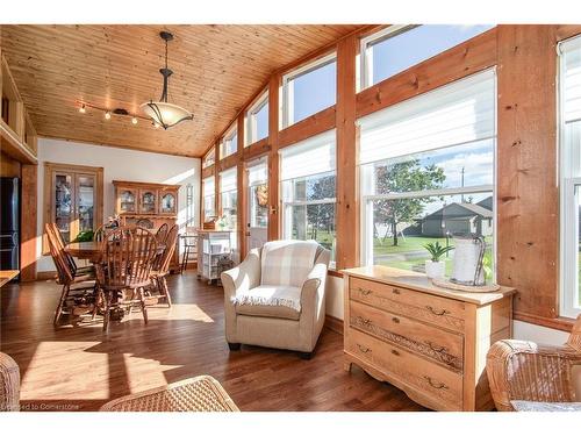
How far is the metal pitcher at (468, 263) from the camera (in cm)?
162.7
